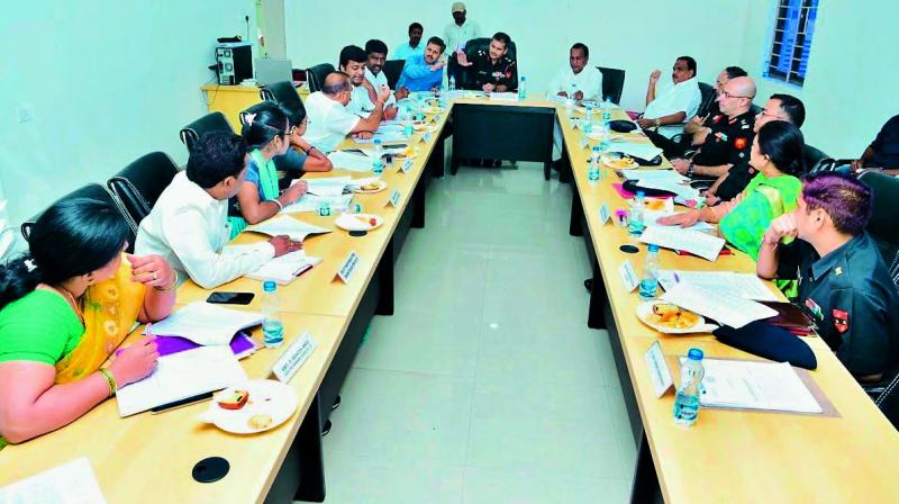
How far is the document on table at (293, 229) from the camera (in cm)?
252.9
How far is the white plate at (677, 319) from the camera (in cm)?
184.3
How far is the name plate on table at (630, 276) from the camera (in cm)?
219.8
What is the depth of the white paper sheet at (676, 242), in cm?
250.0
